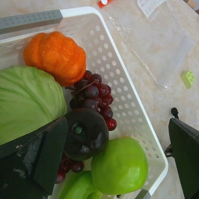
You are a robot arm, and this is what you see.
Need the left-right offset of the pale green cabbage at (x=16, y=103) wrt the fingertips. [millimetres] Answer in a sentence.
Measured left/right from the fingertips, the pale green cabbage at (x=16, y=103) sits 100 millimetres left.
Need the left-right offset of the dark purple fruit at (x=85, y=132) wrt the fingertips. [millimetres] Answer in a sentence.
Measured left/right from the fingertips, the dark purple fruit at (x=85, y=132) sits 35 millimetres left.
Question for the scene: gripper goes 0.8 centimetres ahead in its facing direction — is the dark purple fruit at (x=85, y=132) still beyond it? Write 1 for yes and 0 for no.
1
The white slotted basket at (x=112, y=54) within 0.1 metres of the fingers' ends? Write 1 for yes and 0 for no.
0
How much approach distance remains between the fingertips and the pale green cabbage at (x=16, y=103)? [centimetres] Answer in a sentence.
Ignoring sideways offset, the pale green cabbage at (x=16, y=103) is ahead of the fingertips along the tool axis by 3.0 centimetres.
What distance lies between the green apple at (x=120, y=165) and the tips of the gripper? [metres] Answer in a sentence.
The straight-line distance between the gripper tips and the green apple at (x=120, y=165) is 0.091 metres.
